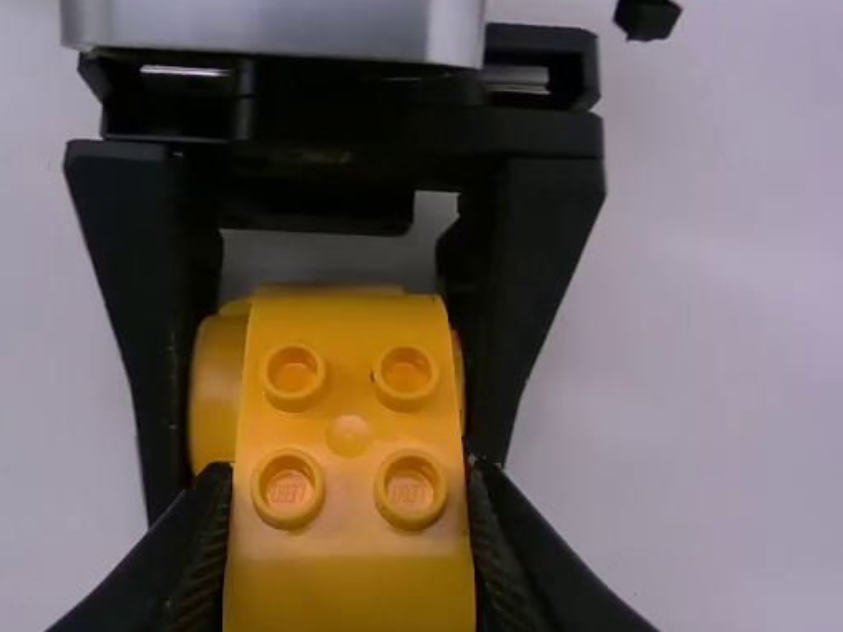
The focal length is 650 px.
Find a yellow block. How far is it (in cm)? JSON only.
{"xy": [347, 549], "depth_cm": 8.3}
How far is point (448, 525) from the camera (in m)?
0.085
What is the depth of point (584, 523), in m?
0.147
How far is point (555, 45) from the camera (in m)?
0.127
